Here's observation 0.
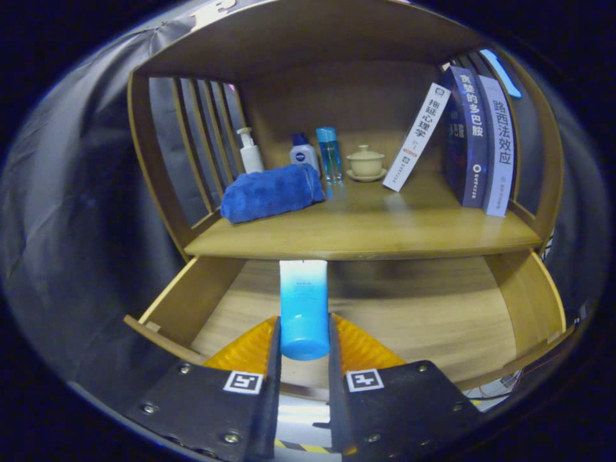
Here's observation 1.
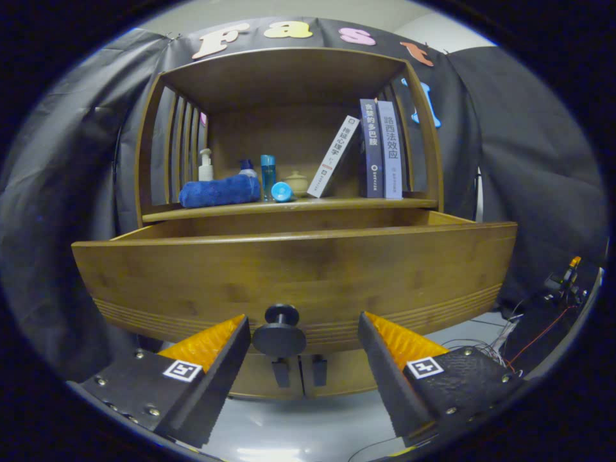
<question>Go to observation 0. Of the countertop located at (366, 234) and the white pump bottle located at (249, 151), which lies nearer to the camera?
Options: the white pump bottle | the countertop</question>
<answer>the countertop</answer>
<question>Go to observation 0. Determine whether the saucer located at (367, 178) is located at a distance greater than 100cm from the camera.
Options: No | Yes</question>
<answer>No</answer>
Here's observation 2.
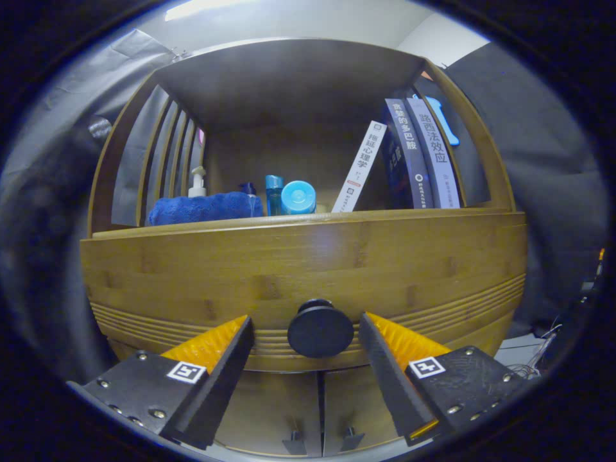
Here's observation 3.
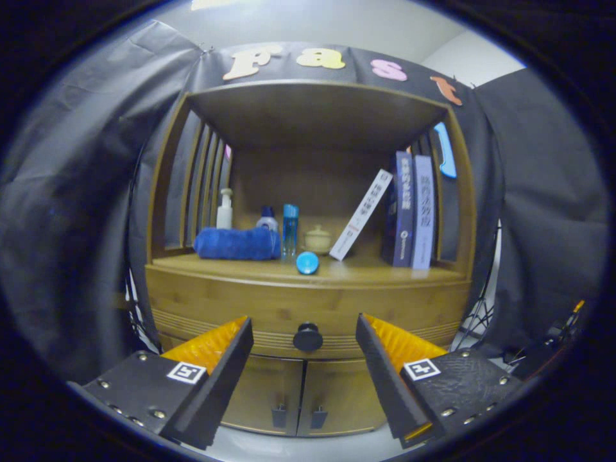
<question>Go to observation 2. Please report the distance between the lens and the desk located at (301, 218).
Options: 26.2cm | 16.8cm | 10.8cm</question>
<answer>16.8cm</answer>
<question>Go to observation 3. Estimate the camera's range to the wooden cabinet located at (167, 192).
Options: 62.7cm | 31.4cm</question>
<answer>31.4cm</answer>
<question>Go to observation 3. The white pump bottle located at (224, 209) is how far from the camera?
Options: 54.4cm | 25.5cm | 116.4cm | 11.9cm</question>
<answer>54.4cm</answer>
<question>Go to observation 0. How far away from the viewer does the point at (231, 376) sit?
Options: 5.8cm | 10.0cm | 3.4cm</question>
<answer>5.8cm</answer>
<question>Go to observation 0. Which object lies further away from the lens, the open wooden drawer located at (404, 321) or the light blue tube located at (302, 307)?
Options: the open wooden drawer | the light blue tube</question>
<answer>the open wooden drawer</answer>
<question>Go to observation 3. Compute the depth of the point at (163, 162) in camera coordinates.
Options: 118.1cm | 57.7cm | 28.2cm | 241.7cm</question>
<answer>28.2cm</answer>
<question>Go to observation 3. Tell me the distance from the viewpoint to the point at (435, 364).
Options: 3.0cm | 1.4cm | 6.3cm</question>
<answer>6.3cm</answer>
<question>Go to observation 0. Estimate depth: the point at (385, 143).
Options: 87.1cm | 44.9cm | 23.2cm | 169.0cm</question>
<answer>44.9cm</answer>
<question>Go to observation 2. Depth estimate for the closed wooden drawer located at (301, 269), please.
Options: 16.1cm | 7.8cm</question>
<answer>16.1cm</answer>
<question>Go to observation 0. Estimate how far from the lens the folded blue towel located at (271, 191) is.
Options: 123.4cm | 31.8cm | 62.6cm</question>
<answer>31.8cm</answer>
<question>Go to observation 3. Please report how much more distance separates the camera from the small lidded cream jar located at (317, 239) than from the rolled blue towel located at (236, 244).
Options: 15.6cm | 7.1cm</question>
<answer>15.6cm</answer>
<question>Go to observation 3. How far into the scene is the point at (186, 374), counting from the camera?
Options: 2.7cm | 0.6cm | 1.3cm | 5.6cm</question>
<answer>5.6cm</answer>
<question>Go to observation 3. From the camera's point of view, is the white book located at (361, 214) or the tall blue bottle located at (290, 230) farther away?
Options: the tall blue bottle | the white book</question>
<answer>the tall blue bottle</answer>
